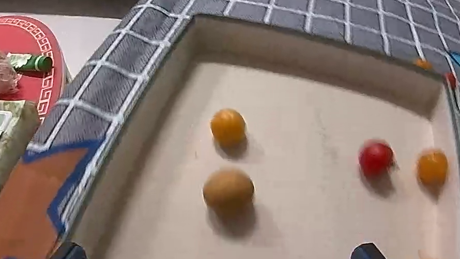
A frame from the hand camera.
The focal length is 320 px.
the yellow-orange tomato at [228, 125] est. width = 21 mm
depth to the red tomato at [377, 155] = 176 mm
